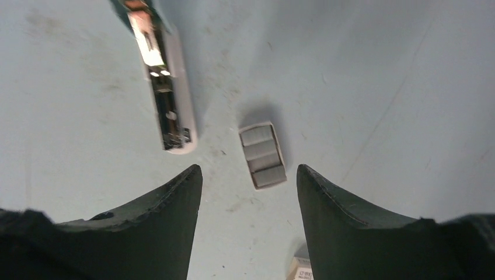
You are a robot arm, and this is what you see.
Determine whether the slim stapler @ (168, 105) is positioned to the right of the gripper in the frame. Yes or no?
no

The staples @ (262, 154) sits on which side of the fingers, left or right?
right

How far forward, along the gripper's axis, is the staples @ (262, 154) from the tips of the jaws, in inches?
about 2.0 inches

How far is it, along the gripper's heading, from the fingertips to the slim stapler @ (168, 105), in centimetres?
about 5.8 centimetres

